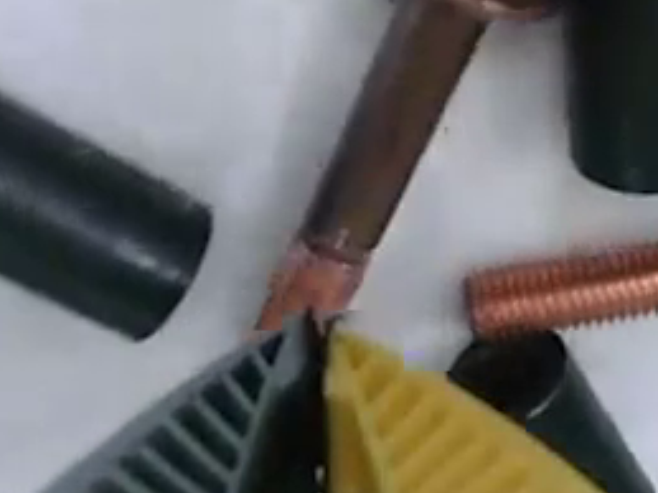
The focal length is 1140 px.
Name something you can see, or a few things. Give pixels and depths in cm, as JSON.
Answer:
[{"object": "copper bolt", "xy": [400, 102], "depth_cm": 13.0}]

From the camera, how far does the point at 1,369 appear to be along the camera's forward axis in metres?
0.162

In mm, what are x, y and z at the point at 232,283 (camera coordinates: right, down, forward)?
(-13, 5, 155)

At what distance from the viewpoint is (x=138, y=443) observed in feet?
0.360

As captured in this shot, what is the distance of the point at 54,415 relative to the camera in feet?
0.545

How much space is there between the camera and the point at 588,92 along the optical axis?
131 millimetres

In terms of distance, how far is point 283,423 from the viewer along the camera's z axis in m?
0.116

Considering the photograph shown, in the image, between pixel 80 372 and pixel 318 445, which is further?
pixel 80 372

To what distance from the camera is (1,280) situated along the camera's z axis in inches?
6.06

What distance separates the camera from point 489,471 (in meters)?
0.108

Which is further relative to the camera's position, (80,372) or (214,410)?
(80,372)

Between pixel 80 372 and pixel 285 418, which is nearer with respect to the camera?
pixel 285 418

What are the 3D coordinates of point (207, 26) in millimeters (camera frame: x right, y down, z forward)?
(-14, -26, 135)

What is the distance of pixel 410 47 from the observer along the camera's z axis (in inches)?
4.99

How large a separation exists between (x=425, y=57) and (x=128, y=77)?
3.7cm

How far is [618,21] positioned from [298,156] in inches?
1.74

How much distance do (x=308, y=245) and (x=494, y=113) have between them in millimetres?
29

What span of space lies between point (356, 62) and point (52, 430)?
0.232 feet
